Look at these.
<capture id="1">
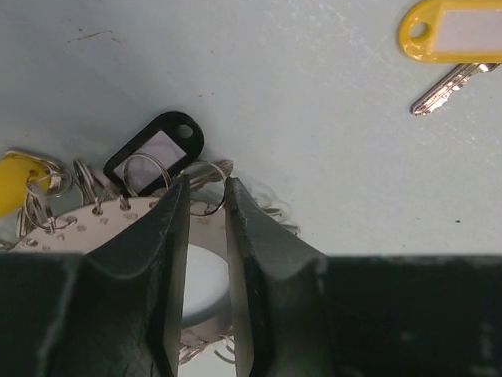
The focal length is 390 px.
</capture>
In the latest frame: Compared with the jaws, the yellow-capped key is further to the right in the image.
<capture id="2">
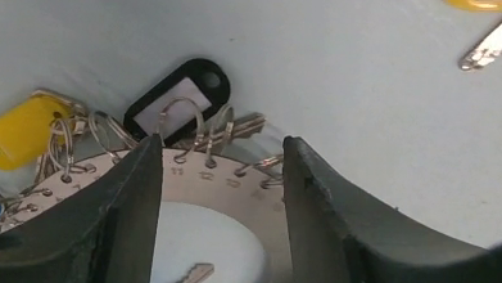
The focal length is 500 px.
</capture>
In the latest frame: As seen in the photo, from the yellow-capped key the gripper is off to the right.
